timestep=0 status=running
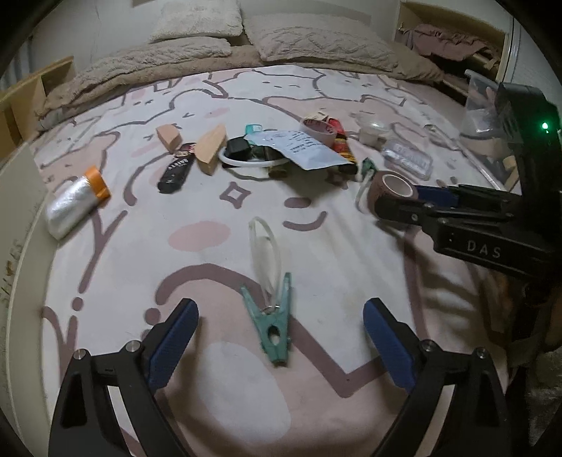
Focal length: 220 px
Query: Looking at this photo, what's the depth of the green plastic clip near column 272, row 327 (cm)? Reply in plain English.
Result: The photo places the green plastic clip near column 272, row 327 at a depth of 11.6 centimetres.
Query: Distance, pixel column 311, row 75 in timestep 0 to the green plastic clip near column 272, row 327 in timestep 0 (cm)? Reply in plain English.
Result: In the real scene, pixel column 311, row 75 in timestep 0 and the green plastic clip near column 272, row 327 in timestep 0 are separated by 66.4 centimetres, point to point.
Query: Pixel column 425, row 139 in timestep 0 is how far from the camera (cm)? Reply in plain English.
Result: Looking through the camera, pixel column 425, row 139 in timestep 0 is about 30.4 centimetres away.
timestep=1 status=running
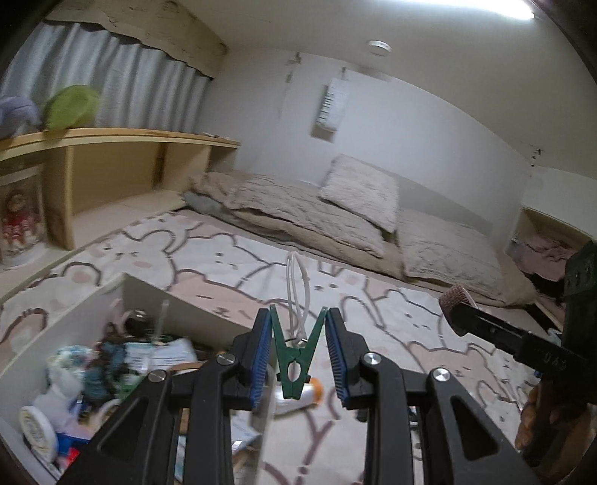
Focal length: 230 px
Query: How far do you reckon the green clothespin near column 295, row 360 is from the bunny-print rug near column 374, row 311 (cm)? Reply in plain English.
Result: distance from the green clothespin near column 295, row 360 to the bunny-print rug near column 374, row 311 is roughly 56.4 centimetres
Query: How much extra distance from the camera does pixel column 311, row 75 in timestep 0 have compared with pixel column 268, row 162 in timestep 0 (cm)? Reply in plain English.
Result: Taking pixel column 268, row 162 in timestep 0 as the reference, pixel column 311, row 75 in timestep 0 is farther away by 30.4 centimetres.
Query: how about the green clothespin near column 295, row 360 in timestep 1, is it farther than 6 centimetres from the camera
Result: yes
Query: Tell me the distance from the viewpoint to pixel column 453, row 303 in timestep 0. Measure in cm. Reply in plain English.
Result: Seen from the camera, pixel column 453, row 303 in timestep 0 lies at a depth of 12.3 centimetres.
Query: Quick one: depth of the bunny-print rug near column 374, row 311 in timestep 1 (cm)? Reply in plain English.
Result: The bunny-print rug near column 374, row 311 in timestep 1 sits 60.7 centimetres from the camera.
